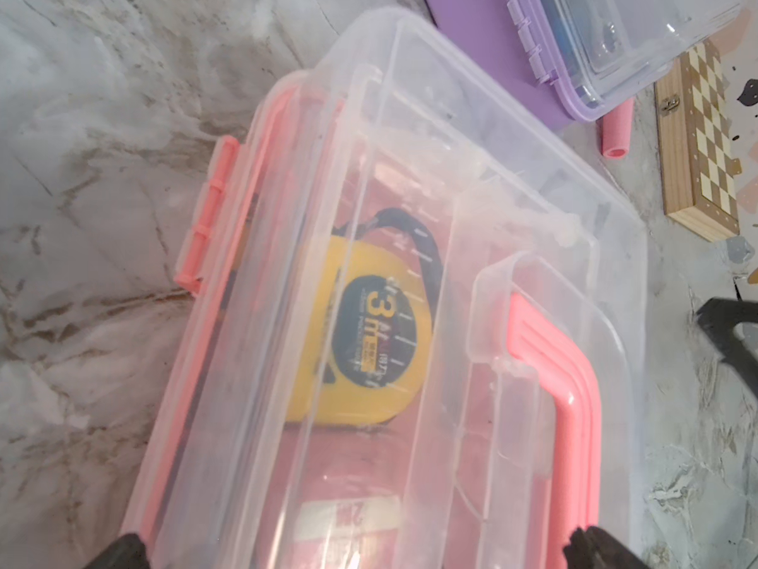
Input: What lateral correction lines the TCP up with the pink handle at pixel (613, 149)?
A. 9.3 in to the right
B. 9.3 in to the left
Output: A
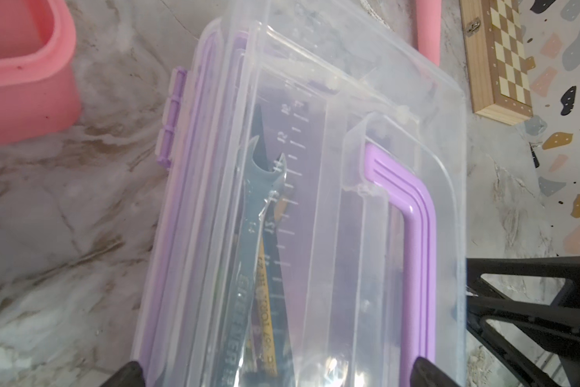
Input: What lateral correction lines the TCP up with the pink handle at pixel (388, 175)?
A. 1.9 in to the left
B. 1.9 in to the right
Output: B
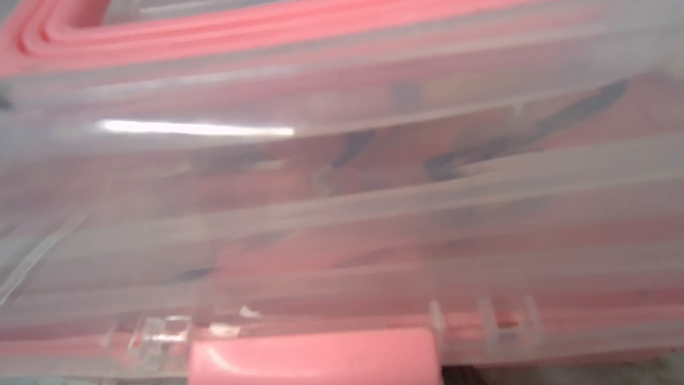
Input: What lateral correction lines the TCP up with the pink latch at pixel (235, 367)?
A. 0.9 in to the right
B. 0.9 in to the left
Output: B
